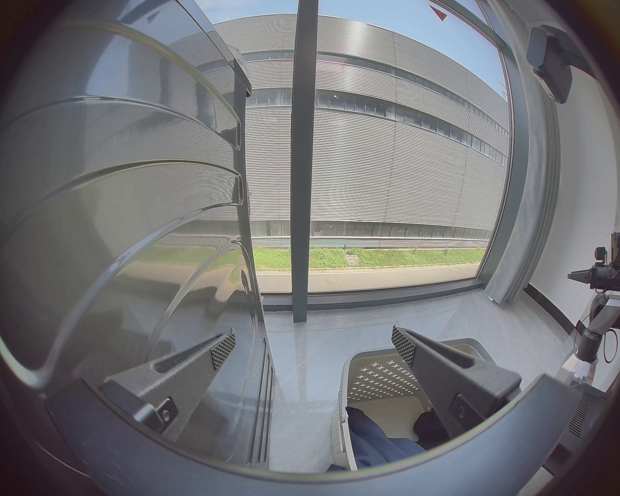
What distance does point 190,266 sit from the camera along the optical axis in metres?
0.122

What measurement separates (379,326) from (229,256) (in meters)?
0.795

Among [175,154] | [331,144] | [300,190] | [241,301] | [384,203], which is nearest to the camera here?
[175,154]

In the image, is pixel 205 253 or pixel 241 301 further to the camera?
pixel 241 301

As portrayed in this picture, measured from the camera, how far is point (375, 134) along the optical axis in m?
0.600

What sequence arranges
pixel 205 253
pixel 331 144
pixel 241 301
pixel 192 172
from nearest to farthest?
pixel 192 172
pixel 205 253
pixel 241 301
pixel 331 144

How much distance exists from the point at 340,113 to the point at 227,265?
0.702m

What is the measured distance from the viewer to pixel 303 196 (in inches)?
21.18

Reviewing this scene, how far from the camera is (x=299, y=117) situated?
17.36 inches

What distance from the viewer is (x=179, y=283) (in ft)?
0.348

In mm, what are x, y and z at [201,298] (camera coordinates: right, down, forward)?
(-100, 47, 135)

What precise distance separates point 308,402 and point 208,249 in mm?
599

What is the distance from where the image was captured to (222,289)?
0.600ft

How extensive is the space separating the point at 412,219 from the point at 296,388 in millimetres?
917

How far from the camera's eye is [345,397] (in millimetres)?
218

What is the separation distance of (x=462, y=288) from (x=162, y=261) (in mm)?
1503

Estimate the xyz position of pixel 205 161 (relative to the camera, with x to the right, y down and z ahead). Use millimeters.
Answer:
(-99, -82, 134)

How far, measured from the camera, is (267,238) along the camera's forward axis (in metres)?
0.741

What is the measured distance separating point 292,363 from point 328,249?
529mm

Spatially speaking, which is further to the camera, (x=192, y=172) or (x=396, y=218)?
(x=396, y=218)

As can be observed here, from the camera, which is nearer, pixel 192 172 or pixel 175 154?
pixel 175 154

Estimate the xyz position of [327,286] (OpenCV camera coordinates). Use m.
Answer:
(0.100, 0.212, 0.915)

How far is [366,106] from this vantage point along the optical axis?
54.3 cm
